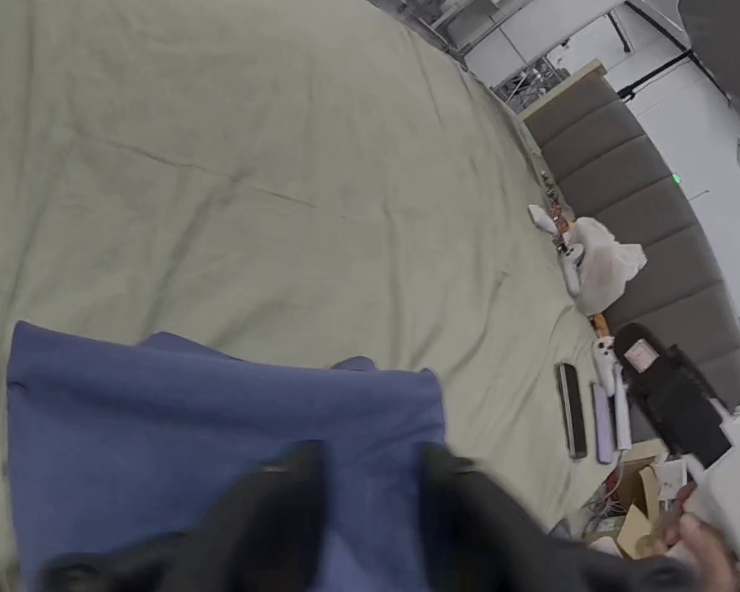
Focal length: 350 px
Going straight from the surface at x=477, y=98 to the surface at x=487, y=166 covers thirty-six centimetres.
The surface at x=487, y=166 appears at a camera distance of sixty-three centimetres.
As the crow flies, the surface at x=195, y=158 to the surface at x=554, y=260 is seventy centimetres.
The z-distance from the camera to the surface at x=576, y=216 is ninety-one centimetres.
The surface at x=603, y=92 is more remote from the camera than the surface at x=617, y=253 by twenty-two centimetres.
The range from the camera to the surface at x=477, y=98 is eighty-three centimetres.
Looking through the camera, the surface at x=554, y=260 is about sixty-nine centimetres away.
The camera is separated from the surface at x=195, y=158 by twenty-four centimetres.
